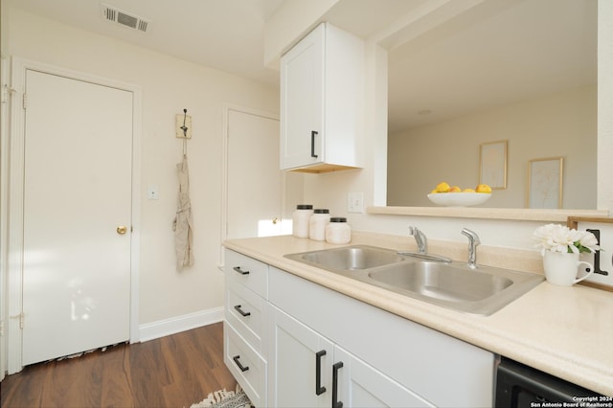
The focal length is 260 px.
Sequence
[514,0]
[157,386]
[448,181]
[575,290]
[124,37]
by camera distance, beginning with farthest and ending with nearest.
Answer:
1. [448,181]
2. [124,37]
3. [157,386]
4. [514,0]
5. [575,290]

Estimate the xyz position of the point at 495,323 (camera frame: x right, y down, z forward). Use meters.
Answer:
(0.37, 0.23, 0.51)

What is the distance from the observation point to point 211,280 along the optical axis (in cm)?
245

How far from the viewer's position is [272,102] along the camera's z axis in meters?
2.84

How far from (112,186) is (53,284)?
0.77 meters

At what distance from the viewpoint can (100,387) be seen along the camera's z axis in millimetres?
1586

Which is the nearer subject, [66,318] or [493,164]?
[66,318]

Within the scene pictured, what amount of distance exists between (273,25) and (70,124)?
5.26 ft

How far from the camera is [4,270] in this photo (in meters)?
1.66

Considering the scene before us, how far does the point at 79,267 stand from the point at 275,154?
190 centimetres

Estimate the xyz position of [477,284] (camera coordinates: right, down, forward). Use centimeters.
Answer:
(61, 29, 93)

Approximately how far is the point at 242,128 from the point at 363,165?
5.10ft

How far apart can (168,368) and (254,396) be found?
2.86 ft

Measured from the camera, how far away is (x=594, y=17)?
71.1 inches

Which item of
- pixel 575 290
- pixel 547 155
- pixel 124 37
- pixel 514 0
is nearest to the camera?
pixel 575 290

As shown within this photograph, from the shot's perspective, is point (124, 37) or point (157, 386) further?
point (124, 37)

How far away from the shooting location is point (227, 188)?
99.5 inches

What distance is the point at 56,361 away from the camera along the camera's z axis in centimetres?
183

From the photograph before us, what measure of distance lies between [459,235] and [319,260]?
63 cm

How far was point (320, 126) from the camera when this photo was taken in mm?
1410

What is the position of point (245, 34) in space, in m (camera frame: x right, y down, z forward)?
(-0.46, -1.29, 1.98)

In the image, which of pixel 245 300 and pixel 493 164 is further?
pixel 493 164

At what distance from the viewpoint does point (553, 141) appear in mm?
3004
